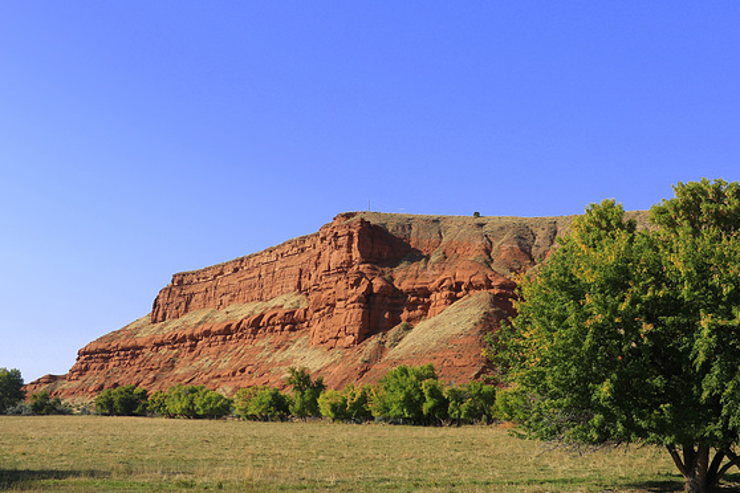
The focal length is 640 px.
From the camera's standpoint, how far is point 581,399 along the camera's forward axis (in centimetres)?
1841

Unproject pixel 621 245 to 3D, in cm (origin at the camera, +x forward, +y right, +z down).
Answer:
(1894, 758, -2)

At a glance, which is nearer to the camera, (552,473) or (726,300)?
(726,300)

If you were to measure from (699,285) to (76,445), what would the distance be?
3792 cm

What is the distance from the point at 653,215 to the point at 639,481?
18.9 m

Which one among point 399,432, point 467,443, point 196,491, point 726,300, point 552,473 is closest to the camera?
point 726,300

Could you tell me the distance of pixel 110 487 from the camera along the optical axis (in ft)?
71.2

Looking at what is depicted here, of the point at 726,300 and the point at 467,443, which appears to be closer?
the point at 726,300

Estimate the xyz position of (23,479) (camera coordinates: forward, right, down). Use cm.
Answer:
(2368, -1261, 847)

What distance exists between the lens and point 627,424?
17.8 meters

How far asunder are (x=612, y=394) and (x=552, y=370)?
201 centimetres

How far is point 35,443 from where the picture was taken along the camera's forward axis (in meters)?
43.3

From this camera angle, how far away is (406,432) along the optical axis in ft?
192

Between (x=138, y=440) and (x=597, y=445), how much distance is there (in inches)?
1435

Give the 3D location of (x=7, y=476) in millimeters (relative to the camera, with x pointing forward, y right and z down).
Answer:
(24318, -13533, 8595)

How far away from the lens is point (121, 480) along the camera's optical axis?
23.5 m

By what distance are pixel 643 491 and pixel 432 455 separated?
15.3 metres

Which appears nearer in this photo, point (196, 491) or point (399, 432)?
point (196, 491)

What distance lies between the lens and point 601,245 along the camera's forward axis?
70.6 ft

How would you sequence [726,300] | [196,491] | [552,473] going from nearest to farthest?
[726,300], [196,491], [552,473]

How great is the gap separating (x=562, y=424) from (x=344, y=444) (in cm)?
2572

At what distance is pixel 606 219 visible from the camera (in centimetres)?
3750

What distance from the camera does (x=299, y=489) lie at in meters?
21.7
